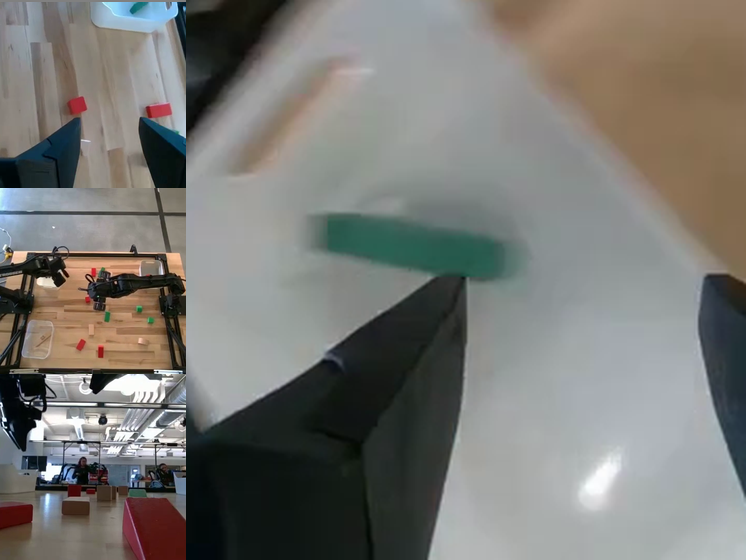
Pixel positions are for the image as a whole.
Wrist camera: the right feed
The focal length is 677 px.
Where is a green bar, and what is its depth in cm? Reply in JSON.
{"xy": [415, 244], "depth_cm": 24.5}
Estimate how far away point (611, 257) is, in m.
0.241
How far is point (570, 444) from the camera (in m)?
0.244
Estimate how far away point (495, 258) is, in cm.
24.5
